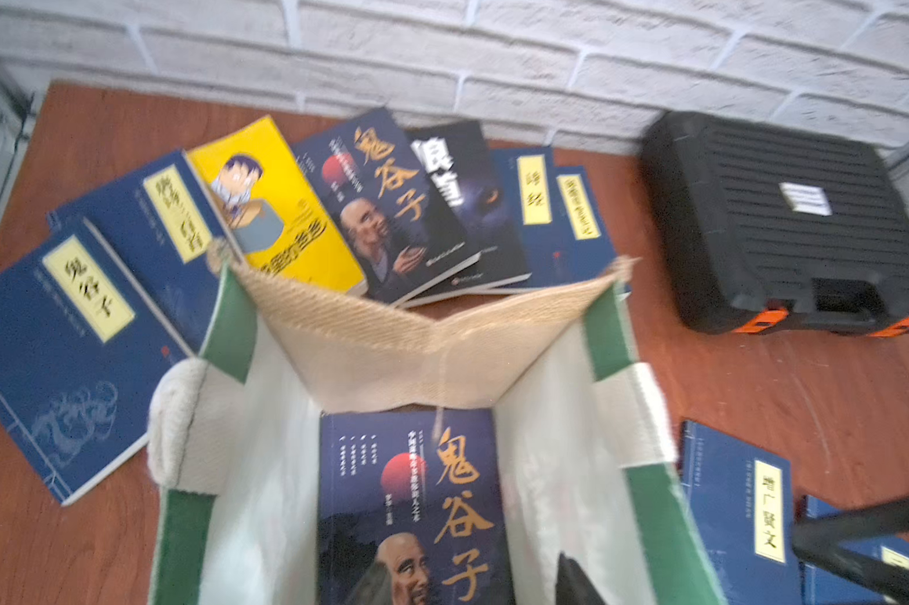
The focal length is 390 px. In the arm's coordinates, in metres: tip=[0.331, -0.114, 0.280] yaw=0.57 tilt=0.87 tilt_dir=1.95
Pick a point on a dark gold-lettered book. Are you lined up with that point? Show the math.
Dark gold-lettered book: at (410, 535)
Where the gripper would land if lowered vertically: (413, 533)
Gap right in the image ≈ -0.002 m
Gap up in the image ≈ -0.002 m
Image right, in the arm's axes = (cos(yaw), sin(yaw)) = (cos(0.57), sin(0.57)) = (0.842, 0.540)
Image up, in the arm's axes = (-sin(yaw), cos(yaw)) = (-0.540, 0.842)
Move = gap right · image right + gap up · image up = -0.002 · (0.842, 0.540) + (-0.002) · (-0.540, 0.842) = (-0.001, -0.003) m
New position = tip + move = (0.331, -0.114) + (-0.001, -0.003) = (0.330, -0.117) m
Distance to move = √((-0.001)² + (-0.003)²) = 0.003 m
Lined up (within 0.02 m)? 0.003 < 0.02, so yes
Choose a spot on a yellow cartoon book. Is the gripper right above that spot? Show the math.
Yellow cartoon book: at (272, 210)
Where the gripper would land if lowered vertically: (413, 533)
Gap right in the image ≈ -0.153 m
Gap up in the image ≈ 0.273 m
Image right, in the arm's axes = (cos(yaw), sin(yaw)) = (cos(0.57), sin(0.57)) = (0.842, 0.540)
Image up, in the arm's axes = (-sin(yaw), cos(yaw)) = (-0.540, 0.842)
Move = gap right · image right + gap up · image up = -0.153 · (0.842, 0.540) + 0.273 · (-0.540, 0.842) = (-0.276, 0.147) m
New position = tip + move = (0.331, -0.114) + (-0.276, 0.147) = (0.055, 0.033) m
Distance to move = √((-0.276)² + 0.147²) = 0.313 m
Lined up (within 0.02 m)? 0.313 ≥ 0.02, so no
